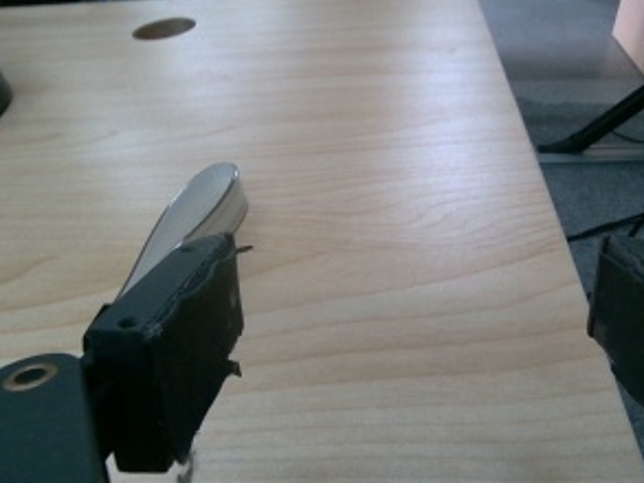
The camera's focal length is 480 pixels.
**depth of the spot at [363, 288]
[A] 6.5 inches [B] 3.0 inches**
A

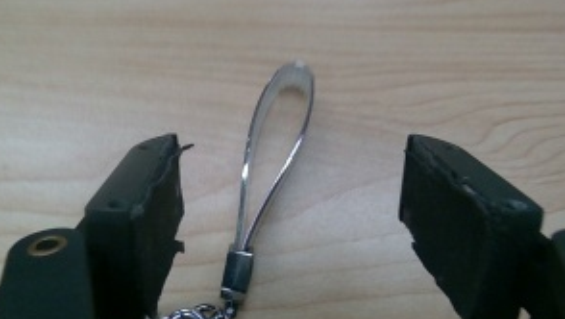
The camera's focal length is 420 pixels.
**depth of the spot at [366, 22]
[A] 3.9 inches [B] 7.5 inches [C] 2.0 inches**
B

